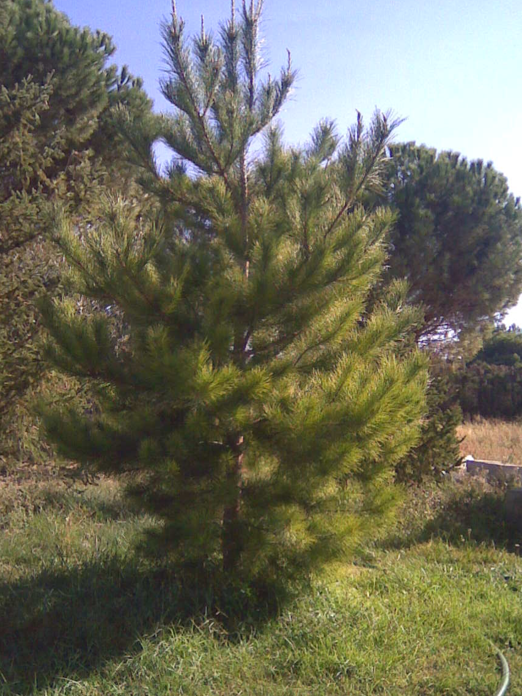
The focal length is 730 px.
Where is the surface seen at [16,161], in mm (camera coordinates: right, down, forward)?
(-3061, -2328, 9037)

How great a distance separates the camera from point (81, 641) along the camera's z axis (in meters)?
4.17

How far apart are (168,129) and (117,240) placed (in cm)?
106

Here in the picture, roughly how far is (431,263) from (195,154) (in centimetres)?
1137

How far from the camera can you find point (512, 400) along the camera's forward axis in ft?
73.8

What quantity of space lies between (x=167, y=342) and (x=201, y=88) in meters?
1.74

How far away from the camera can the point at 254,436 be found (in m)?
4.56

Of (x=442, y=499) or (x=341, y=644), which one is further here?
(x=442, y=499)

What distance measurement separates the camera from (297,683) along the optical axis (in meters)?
3.86

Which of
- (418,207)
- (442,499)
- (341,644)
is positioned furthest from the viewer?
(418,207)

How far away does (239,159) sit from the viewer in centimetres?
499

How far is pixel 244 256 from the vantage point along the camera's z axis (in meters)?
4.77

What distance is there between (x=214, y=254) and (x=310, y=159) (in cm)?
98

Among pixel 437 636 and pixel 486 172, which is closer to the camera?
pixel 437 636

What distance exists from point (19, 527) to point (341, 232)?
4282 millimetres

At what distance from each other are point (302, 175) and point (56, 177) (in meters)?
6.03

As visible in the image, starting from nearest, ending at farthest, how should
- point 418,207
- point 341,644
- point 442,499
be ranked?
point 341,644
point 442,499
point 418,207

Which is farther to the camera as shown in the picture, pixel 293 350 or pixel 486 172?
pixel 486 172

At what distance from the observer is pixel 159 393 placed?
433 centimetres

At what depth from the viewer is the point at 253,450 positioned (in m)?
4.56

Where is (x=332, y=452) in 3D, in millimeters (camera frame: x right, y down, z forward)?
(417, 605, 4232)

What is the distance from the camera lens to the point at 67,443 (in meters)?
4.42

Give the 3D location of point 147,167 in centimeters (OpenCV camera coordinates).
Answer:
(-78, -124, 500)
